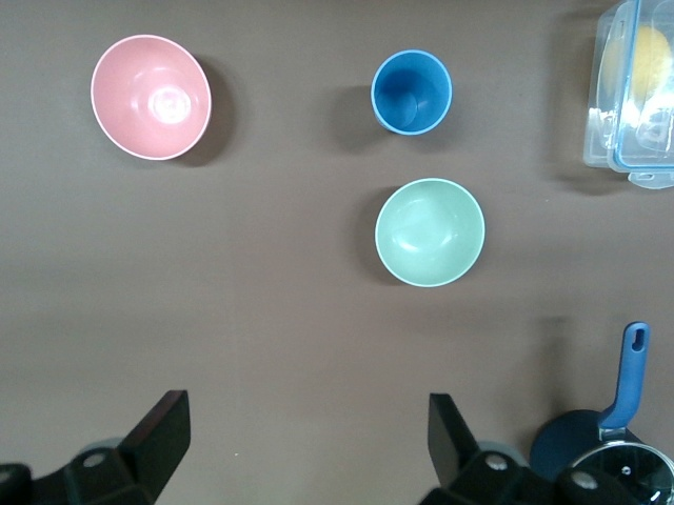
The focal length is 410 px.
Query: Find the true width of the pink bowl at column 151, row 92. Use mm.
Result: 136 mm
Query: Checking: how far is the blue cup at column 411, row 92 from my camera right now in mm?
Result: 504 mm
Query: Measure the straight-line distance from the blue cup at column 411, row 92 to the green bowl at column 429, row 230. Use mm.
Result: 179 mm
